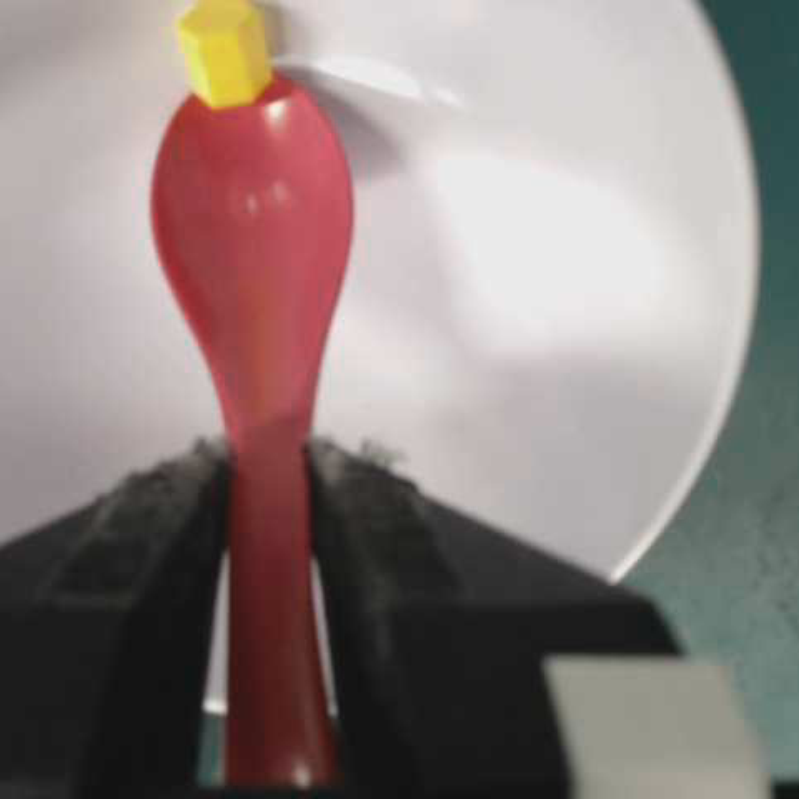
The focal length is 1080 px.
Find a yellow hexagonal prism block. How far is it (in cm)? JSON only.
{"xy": [222, 32], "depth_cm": 17.2}
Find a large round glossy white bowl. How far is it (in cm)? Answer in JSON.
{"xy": [541, 332], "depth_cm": 21.0}
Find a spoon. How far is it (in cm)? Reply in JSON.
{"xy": [245, 237], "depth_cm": 17.9}
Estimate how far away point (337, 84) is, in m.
0.21
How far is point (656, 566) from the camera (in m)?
0.25
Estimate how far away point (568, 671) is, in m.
0.08
